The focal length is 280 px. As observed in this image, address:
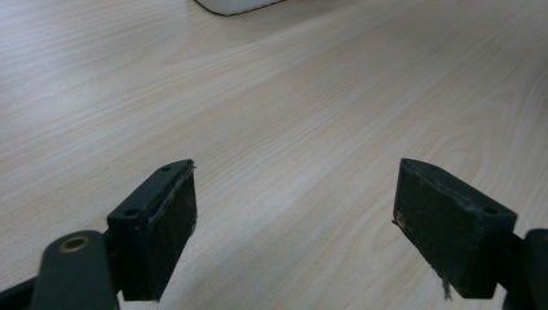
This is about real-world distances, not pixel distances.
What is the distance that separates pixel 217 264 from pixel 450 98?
8.36 inches

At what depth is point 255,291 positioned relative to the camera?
120 mm

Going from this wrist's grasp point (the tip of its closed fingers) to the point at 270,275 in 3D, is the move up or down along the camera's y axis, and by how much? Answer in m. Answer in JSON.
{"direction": "down", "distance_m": 0.046}

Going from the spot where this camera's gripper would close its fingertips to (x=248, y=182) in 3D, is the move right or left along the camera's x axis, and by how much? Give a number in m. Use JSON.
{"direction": "left", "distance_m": 0.023}

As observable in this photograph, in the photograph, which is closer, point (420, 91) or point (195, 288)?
point (195, 288)

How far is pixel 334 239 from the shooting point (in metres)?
0.14

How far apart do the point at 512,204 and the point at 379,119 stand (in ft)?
0.31

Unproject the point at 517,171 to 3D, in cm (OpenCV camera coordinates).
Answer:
(16.3, 1.1, 18.6)

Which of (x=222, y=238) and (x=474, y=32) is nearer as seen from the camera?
(x=222, y=238)

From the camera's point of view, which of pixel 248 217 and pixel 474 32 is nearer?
pixel 248 217

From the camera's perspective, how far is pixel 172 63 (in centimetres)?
19.7

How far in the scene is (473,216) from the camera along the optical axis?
64mm

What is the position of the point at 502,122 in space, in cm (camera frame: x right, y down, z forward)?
(17.5, -2.6, 21.4)

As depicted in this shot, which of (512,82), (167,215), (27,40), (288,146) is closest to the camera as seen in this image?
(167,215)

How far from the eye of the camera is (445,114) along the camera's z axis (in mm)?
208

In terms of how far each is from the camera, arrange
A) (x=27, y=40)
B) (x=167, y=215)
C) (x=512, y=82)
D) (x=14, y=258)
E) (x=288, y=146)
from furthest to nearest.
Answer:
1. (x=512, y=82)
2. (x=27, y=40)
3. (x=288, y=146)
4. (x=14, y=258)
5. (x=167, y=215)

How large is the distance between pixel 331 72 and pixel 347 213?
0.12m

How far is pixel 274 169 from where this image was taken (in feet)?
0.52

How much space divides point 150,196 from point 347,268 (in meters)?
0.10

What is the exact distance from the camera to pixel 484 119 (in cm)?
21.2

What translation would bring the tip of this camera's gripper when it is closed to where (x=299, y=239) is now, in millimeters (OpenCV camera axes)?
(3, 34, 23)

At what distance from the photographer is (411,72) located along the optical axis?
23.5cm

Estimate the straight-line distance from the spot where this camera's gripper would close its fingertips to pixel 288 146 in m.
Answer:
0.06

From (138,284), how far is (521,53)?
0.38 m

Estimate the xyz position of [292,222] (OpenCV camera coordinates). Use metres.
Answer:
(0.009, 0.034, 0.141)

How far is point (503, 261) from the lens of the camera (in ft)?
0.21

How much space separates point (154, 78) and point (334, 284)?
0.538 ft
